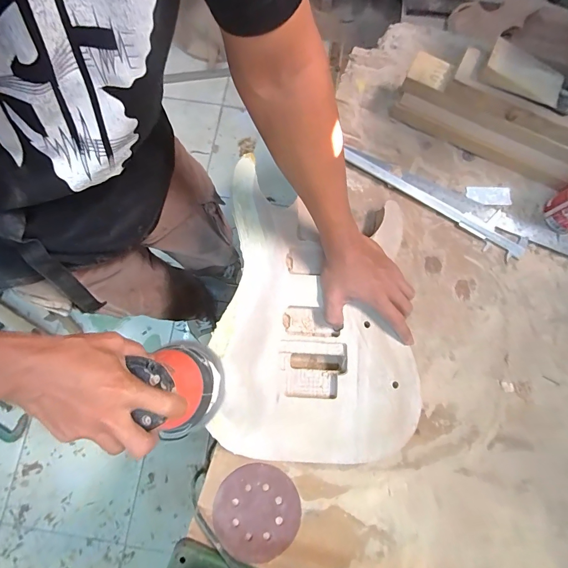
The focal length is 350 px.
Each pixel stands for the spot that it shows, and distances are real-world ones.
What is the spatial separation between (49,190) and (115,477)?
1144 mm

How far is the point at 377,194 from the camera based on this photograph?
1.959 ft

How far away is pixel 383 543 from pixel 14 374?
0.492 m

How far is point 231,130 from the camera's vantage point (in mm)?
1419

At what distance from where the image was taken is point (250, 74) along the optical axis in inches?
11.80

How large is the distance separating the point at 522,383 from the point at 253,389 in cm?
40.7

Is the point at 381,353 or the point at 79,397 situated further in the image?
the point at 381,353

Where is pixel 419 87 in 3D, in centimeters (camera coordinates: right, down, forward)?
(20.8, -30.3, 54.4)

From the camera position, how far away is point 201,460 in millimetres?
1163

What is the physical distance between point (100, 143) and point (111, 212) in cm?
15.7

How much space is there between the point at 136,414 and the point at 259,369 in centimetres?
17.9

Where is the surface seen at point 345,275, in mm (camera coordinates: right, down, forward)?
(83, -12, 474)

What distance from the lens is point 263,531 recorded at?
0.481 meters

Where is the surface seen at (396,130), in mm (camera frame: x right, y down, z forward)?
(199, -271, 622)

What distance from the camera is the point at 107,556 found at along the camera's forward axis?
3.548 ft

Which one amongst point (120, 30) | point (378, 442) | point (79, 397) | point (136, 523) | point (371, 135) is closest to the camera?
point (120, 30)

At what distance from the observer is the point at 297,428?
18.37 inches

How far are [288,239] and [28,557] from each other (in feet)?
4.363

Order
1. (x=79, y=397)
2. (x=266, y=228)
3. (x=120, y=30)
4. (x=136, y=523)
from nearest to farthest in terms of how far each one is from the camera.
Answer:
(x=120, y=30) → (x=79, y=397) → (x=266, y=228) → (x=136, y=523)

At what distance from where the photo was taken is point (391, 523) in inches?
19.20

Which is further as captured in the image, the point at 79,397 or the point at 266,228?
the point at 266,228

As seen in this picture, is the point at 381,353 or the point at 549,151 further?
the point at 549,151

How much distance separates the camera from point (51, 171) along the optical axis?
11.64 inches
